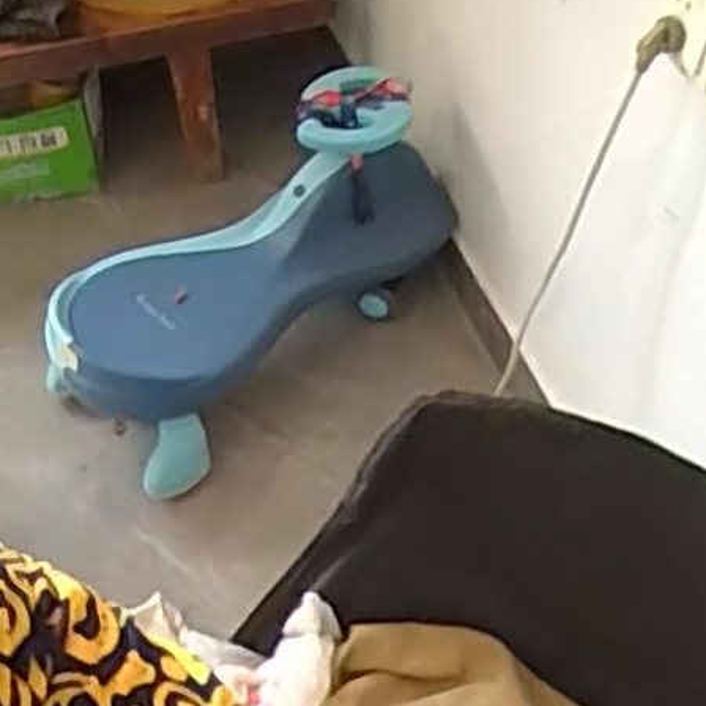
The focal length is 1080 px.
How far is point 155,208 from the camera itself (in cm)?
202.1

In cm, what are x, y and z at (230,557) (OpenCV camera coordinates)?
(-17.9, 29.6, 159.0)

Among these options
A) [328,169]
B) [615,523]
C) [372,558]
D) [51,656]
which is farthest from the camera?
[328,169]

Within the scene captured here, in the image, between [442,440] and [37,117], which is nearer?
[442,440]

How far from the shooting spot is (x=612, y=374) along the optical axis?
1348 mm

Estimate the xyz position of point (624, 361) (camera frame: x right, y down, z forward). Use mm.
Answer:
(321, 8, 1331)

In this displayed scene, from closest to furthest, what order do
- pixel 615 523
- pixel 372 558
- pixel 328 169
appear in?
pixel 615 523
pixel 372 558
pixel 328 169

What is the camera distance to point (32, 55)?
1645 mm

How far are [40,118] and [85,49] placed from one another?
201 millimetres

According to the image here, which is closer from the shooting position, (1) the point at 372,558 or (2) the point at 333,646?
(2) the point at 333,646

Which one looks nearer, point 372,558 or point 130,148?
point 372,558

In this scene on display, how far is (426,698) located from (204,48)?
118.0cm

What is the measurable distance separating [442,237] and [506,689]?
3.002ft

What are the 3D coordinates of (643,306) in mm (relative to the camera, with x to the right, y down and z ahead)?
(329, -55, 1271)

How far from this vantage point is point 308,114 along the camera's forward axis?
155.5cm

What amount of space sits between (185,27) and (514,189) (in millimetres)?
601

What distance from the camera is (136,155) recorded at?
1.92 m

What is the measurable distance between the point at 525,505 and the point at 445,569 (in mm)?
133

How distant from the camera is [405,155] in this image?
1.60 m

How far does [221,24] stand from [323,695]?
3.892 ft

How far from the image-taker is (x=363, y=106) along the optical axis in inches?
61.63

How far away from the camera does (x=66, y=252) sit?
2.04m

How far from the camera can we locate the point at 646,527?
0.89m
